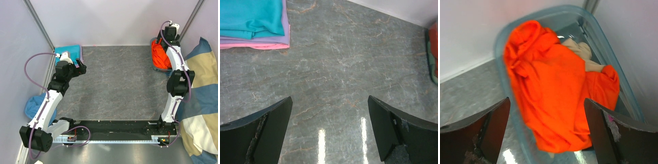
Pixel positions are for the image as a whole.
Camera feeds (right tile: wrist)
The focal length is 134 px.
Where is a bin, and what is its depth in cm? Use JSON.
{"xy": [504, 37], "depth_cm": 30.8}
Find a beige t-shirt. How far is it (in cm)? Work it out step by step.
Location: (579, 48)
Endpoints: (569, 38), (599, 71)
Size in pixels = √((599 − 569)² + (71 − 38)²) = 45 px
Physical size ≈ 10.9 cm
Depth = focal length × physical size / size in pixels = 134 × 10.9 / 45 = 32.5 cm
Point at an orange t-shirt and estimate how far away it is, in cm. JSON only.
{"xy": [556, 102], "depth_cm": 27.4}
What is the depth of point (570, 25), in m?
0.372
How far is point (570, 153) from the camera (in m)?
0.329
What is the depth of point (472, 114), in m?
0.352
